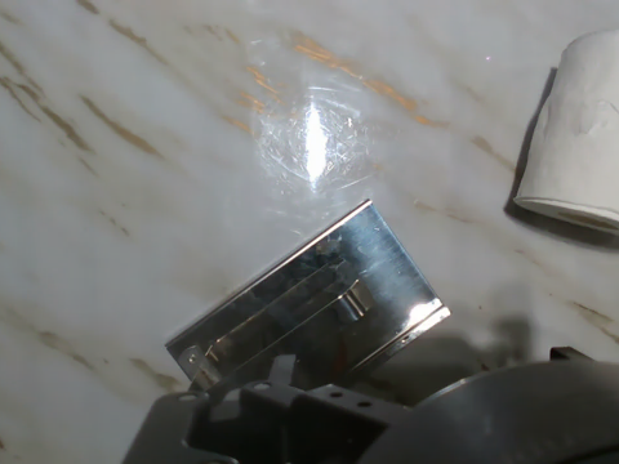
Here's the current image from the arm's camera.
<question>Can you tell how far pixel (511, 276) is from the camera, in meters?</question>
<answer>0.425 m.</answer>
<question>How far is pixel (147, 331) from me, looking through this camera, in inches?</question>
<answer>17.1 in.</answer>
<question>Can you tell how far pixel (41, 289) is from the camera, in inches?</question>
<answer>17.1 in.</answer>
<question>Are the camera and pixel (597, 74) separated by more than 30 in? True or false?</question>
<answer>False.</answer>
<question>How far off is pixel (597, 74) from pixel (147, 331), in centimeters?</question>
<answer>34.7 cm.</answer>
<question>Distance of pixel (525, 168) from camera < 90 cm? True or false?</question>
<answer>True.</answer>
